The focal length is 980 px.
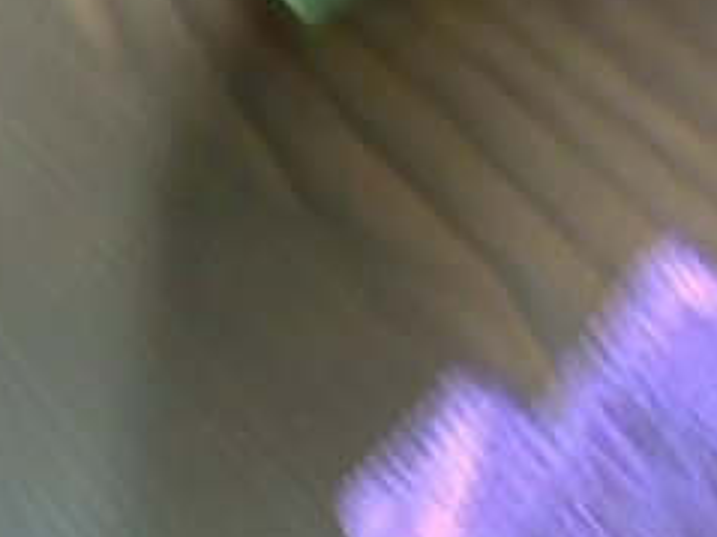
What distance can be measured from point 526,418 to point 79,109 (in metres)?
0.145

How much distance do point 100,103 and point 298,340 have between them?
0.092 m

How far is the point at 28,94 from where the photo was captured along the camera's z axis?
0.872 ft

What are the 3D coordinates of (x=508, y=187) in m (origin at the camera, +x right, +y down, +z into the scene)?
(0.031, -0.016, 0.204)

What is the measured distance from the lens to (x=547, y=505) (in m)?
0.176

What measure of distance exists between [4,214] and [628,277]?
158 millimetres

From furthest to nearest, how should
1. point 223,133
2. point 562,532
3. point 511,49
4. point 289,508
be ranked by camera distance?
point 223,133 → point 511,49 → point 289,508 → point 562,532

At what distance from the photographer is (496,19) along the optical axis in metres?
0.221

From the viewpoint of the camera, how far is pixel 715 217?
186 millimetres

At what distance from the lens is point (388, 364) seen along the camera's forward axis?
199 millimetres

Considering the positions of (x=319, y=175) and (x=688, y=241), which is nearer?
(x=688, y=241)

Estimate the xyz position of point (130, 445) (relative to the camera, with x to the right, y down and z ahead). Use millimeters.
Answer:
(-51, 39, 213)

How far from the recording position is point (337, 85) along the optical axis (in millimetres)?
230

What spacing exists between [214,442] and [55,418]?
0.142 ft

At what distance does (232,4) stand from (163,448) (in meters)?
0.113

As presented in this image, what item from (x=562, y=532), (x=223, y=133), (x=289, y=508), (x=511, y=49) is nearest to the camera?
(x=562, y=532)

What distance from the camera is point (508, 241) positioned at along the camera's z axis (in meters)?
0.199

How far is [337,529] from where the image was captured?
189 millimetres

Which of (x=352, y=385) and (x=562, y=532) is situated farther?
(x=352, y=385)

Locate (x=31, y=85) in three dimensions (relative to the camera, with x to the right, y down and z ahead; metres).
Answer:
(-0.088, -0.049, 0.267)

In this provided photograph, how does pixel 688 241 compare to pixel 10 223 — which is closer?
pixel 688 241

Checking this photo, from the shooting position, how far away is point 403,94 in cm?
22.2

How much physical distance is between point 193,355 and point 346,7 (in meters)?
0.090
